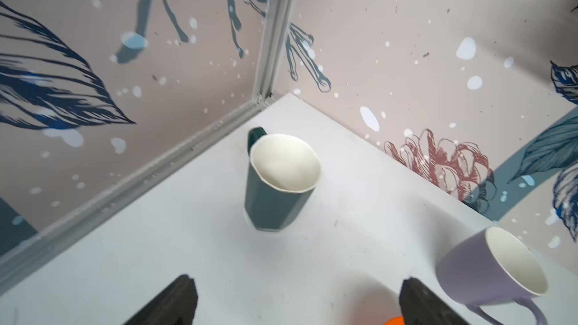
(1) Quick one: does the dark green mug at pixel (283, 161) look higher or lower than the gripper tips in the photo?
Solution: Higher.
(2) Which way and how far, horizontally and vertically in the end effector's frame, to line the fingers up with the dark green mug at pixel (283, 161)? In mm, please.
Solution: Left by 22 millimetres; down by 37 millimetres.
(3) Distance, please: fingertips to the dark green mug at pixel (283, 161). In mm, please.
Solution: 199 millimetres.
